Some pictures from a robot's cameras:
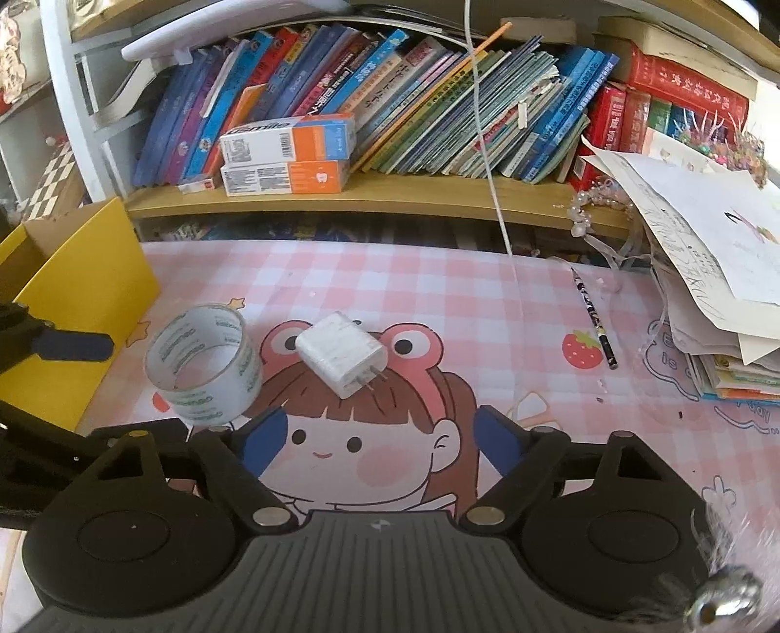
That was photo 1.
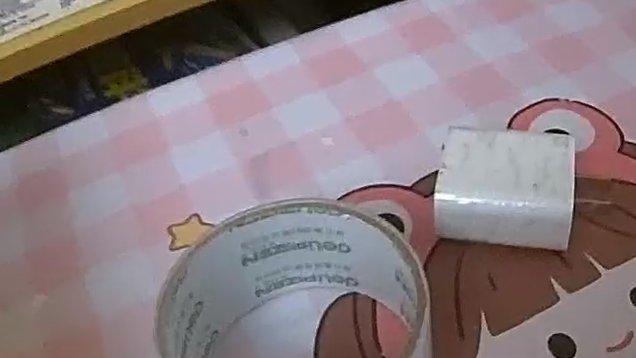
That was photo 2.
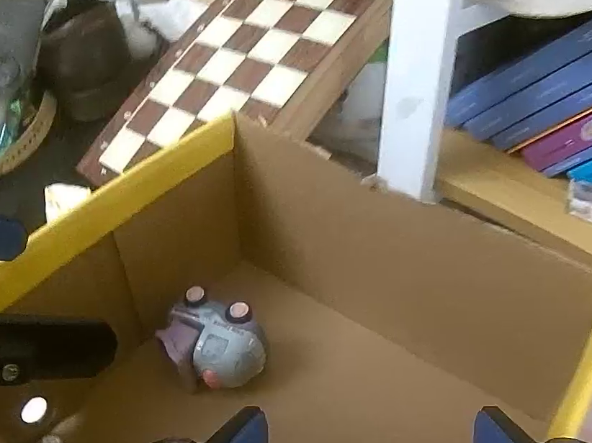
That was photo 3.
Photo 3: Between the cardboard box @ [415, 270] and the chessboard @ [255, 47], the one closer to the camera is the cardboard box.
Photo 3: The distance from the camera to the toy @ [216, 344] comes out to 27.4 centimeters.
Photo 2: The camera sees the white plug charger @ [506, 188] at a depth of 25.1 centimeters.
